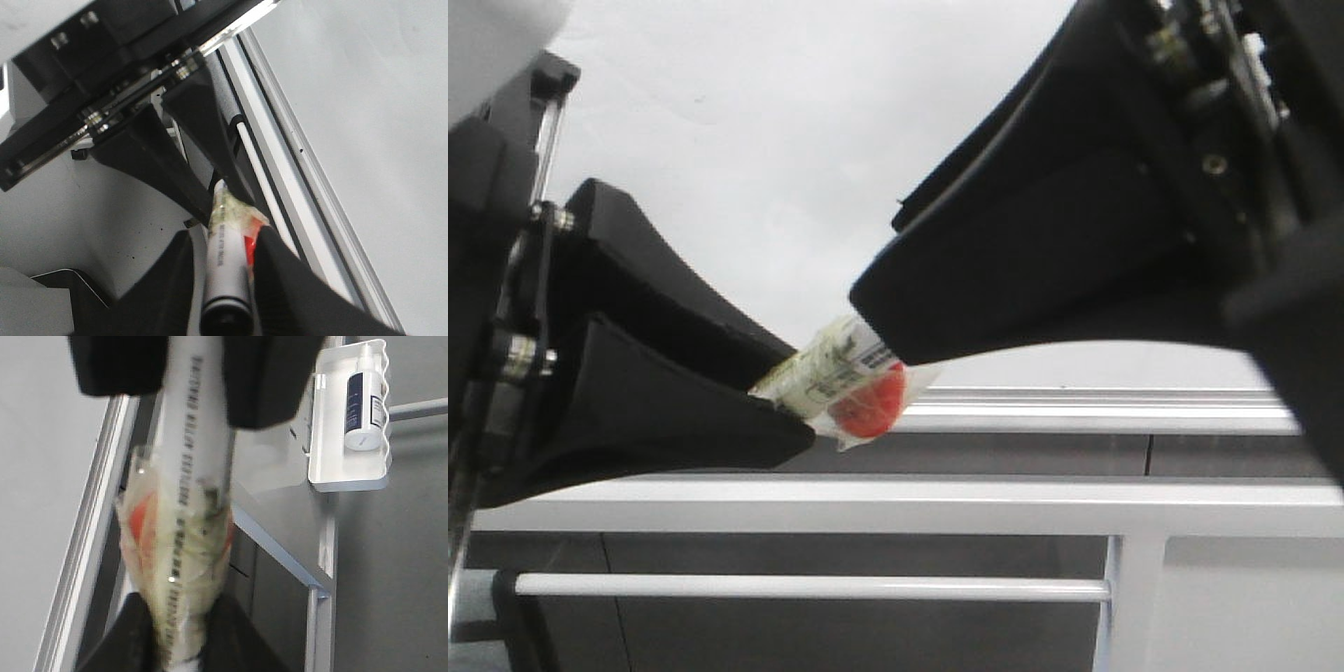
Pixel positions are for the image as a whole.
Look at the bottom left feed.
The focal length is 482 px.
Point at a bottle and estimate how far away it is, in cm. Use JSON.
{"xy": [364, 405], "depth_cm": 55.1}
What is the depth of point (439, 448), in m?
1.005
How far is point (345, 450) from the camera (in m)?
0.563
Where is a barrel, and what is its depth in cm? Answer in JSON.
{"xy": [187, 472], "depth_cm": 8.7}
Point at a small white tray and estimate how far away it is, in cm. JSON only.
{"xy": [349, 463], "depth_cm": 55.3}
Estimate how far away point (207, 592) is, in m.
0.099
